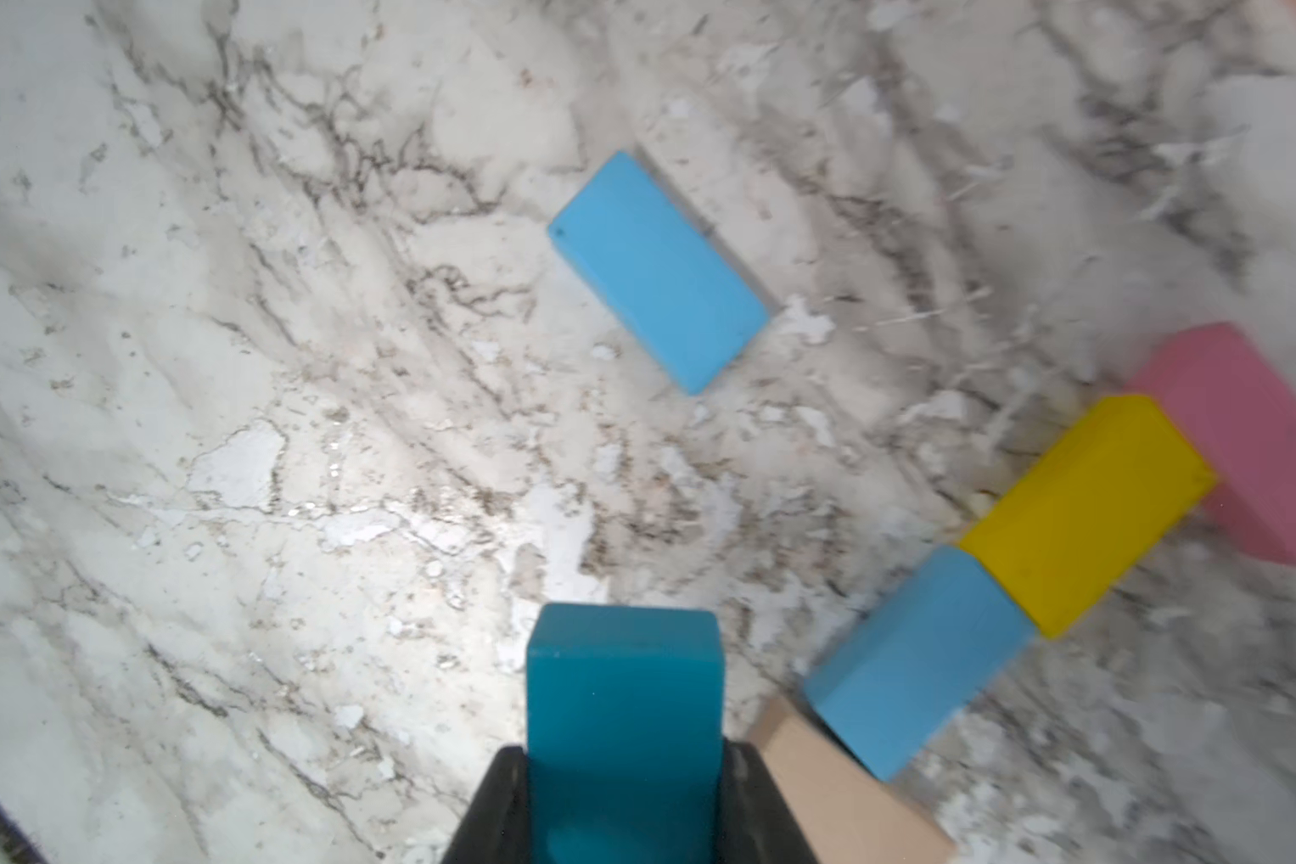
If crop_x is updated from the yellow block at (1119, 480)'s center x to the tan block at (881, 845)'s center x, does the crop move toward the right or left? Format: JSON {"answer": "left"}
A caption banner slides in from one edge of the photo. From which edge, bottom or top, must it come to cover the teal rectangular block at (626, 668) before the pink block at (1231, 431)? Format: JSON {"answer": "bottom"}
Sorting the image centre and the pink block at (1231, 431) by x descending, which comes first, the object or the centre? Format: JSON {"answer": "the object"}
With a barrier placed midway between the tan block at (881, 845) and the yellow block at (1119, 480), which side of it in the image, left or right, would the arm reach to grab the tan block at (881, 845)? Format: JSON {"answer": "left"}
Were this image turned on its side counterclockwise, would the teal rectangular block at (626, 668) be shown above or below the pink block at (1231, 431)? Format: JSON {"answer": "below"}
